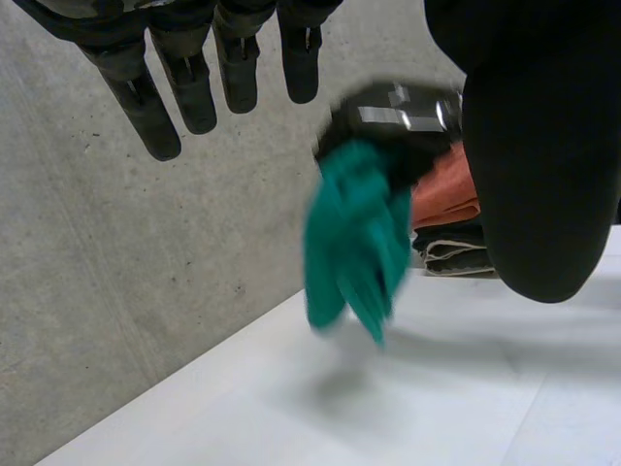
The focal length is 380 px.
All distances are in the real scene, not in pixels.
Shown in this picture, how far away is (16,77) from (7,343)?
0.38 meters

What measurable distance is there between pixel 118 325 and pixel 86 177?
0.813ft

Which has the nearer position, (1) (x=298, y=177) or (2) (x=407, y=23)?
(1) (x=298, y=177)

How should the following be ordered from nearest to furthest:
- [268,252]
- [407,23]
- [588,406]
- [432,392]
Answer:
[588,406] → [432,392] → [268,252] → [407,23]

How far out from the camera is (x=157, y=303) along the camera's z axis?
67.1cm

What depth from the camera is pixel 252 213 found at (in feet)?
2.63

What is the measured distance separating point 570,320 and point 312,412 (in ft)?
1.06

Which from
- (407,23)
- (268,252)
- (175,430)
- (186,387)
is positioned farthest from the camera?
(407,23)

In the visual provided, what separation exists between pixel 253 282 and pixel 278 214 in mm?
161

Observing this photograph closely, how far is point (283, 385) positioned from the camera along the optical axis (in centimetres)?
51.9

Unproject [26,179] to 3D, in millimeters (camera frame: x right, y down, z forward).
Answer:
(-419, -84, 555)

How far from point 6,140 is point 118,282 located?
0.857 feet

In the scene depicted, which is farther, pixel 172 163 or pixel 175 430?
pixel 172 163

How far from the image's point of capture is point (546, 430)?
1.063ft

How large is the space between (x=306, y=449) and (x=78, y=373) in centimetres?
40.7

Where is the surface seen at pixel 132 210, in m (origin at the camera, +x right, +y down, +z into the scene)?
(-0.306, -0.045, 0.649)

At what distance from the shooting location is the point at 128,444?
50.9 centimetres

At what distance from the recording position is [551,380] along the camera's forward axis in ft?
1.23

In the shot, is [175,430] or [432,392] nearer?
[432,392]

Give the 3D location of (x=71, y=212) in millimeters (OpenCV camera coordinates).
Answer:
(-375, -38, 591)

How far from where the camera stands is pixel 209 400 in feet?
1.79

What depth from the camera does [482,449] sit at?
12.85 inches

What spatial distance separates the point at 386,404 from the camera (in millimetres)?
418
